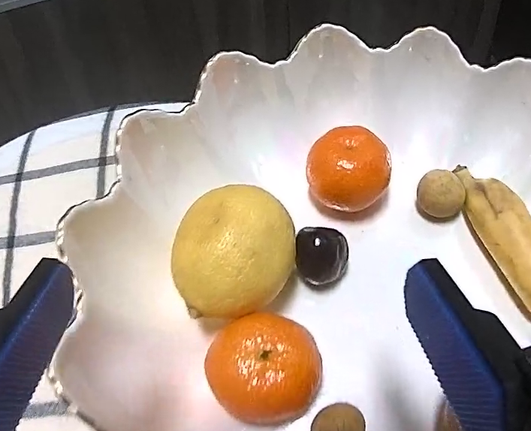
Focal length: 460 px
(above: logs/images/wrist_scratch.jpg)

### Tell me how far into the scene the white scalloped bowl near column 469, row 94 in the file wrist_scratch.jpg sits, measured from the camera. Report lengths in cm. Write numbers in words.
twenty-five centimetres

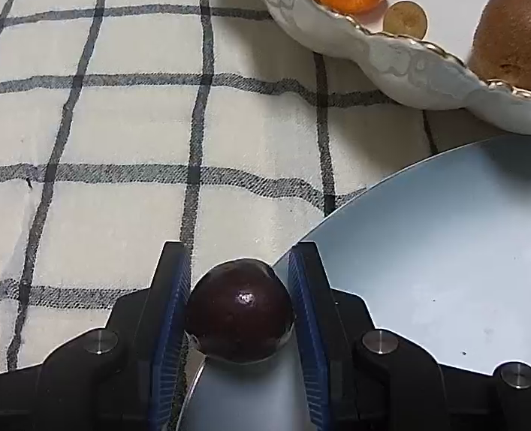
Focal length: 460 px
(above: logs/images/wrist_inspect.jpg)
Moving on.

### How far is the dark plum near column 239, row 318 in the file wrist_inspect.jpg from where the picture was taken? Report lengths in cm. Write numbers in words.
ten centimetres

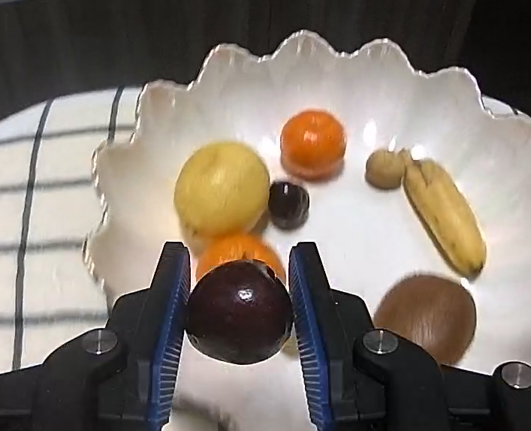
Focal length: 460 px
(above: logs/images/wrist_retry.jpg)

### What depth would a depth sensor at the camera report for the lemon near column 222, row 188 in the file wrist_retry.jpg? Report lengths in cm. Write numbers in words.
twenty-five centimetres

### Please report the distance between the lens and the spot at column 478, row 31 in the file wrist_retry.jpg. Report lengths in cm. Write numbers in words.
seventy-eight centimetres

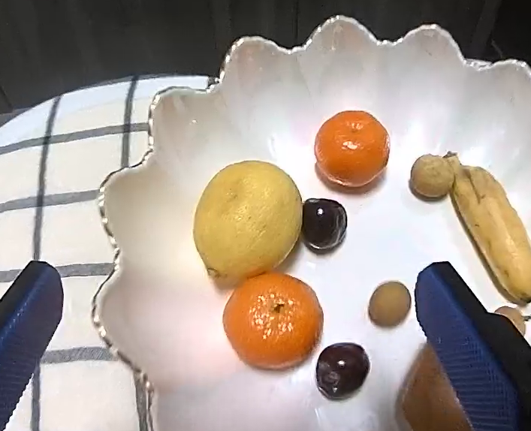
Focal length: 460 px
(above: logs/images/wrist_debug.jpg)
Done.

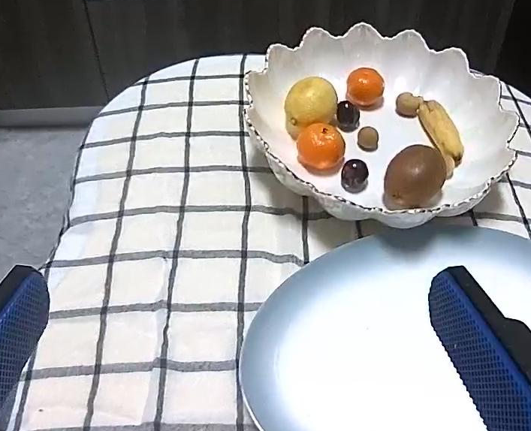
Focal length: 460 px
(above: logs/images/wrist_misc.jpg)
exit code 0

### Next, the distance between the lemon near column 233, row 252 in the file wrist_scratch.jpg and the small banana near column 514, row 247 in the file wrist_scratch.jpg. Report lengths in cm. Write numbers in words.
fourteen centimetres

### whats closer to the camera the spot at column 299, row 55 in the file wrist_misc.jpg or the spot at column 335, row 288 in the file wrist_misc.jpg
the spot at column 335, row 288 in the file wrist_misc.jpg

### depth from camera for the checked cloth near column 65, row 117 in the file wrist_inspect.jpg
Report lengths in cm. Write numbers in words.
nineteen centimetres

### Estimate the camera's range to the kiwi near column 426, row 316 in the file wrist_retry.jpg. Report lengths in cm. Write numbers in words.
twenty-one centimetres

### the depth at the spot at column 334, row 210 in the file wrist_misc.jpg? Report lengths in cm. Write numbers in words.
thirty-eight centimetres

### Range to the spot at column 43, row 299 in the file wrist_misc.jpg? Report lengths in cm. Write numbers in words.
ten centimetres

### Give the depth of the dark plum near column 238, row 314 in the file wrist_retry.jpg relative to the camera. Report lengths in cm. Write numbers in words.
ten centimetres

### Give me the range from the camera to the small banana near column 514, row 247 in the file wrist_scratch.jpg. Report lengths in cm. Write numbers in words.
twenty-one centimetres

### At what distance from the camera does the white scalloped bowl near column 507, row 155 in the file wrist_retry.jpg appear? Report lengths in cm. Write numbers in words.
twenty-nine centimetres

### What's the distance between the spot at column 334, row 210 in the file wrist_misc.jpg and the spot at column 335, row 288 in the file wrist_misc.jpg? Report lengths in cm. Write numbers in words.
six centimetres

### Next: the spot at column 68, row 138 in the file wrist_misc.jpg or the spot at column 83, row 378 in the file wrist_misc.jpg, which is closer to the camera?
the spot at column 83, row 378 in the file wrist_misc.jpg

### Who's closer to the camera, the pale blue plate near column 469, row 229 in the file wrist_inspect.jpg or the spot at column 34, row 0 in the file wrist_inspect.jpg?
the pale blue plate near column 469, row 229 in the file wrist_inspect.jpg

